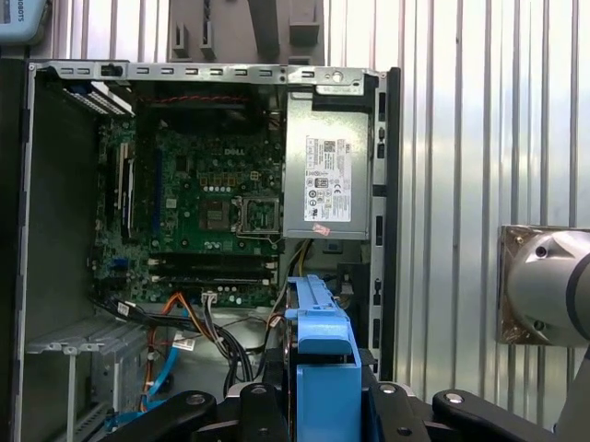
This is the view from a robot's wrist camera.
Prompt: From where this photo was taken, how far away is pixel column 463, row 412 (meters)?
Response: 0.104 m.

Prompt: Judging by depth only, is pixel column 186, row 402 nearer to the viewer than pixel column 147, row 177?
Response: Yes.

Prompt: Is pixel column 55, row 49 more distant from the camera than 1.2 m?
Response: No.

Prompt: Quick sanity check: pixel column 401, row 361 more than 0.67 m out from the camera?
Response: No.

Prompt: What is the depth value of pixel column 460, row 321 (meters)?
Response: 0.496 m.

Prompt: Please report the distance between the lens and pixel column 29, row 52. (Unit: meters)
Response: 0.503 m.

Prompt: How far are pixel column 29, row 52 and pixel column 401, row 361 from each other (meters)?
Response: 0.668 m.

Prompt: If you stretched a string from pixel column 460, row 321 straight to pixel column 463, row 412, how long would it be (meters)?
Response: 0.438 m.

